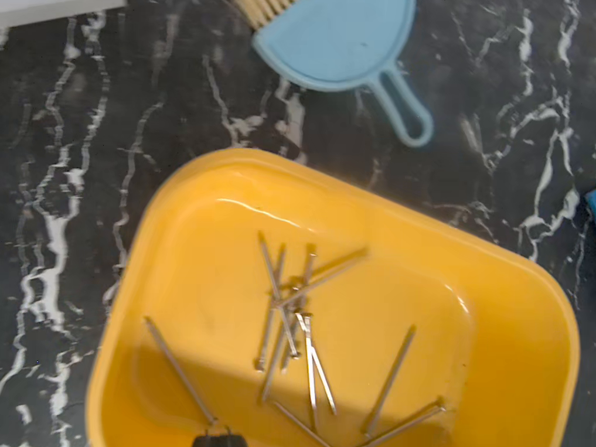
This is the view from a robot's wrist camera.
From the lens, the point at (194,401) is about 22.8 cm away.
From the lens, the point at (242,45) is about 24.6 cm away.
From the lens, the point at (478,169) is about 30.5 cm away.
From the lens, the point at (165,328) is about 22.3 cm away.
From the lens, the point at (337,249) is about 25.9 cm away.
From the lens, the point at (108,441) is about 16.0 cm away.
From where the picture was taken, the point at (307,159) is about 26.0 cm away.
The direct distance between the point at (194,401) and the point at (165,328) works out to 4.5 cm.
